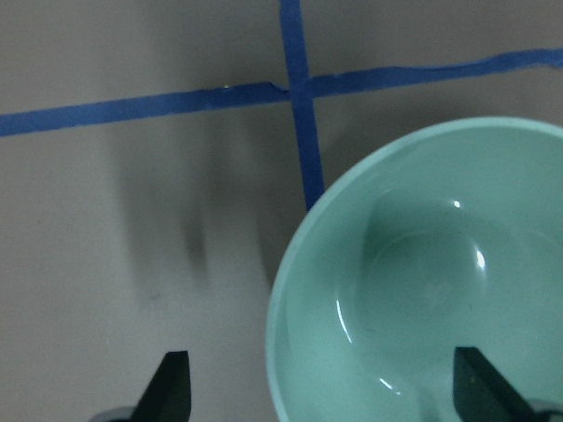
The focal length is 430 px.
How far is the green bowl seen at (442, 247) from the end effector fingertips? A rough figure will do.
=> 8 cm
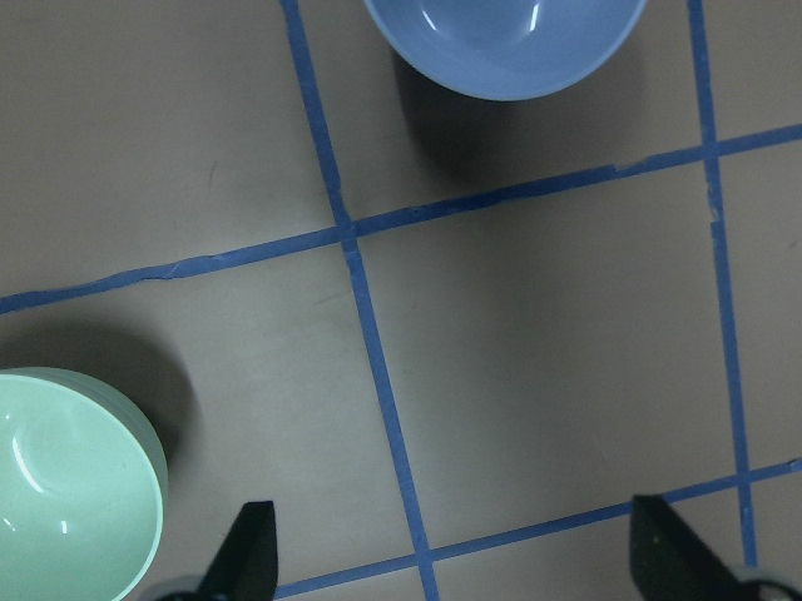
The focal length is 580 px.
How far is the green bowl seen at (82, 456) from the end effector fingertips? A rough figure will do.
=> 30 cm
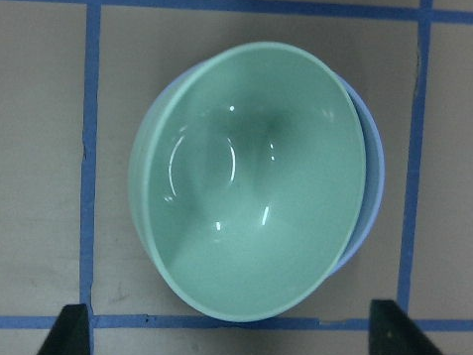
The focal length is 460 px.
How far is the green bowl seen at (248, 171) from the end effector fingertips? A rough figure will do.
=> 18 cm
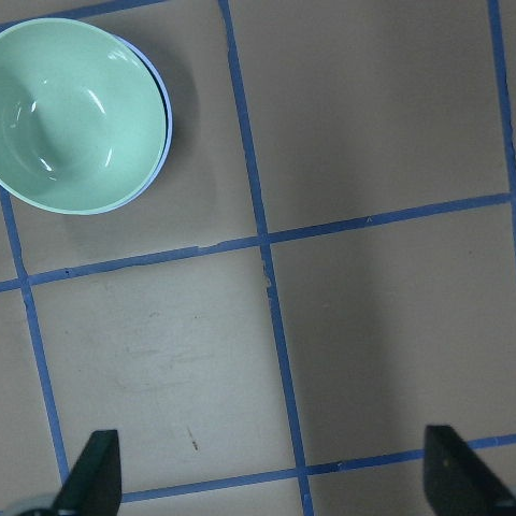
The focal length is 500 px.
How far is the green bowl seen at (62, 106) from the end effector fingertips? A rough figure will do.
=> 40 cm
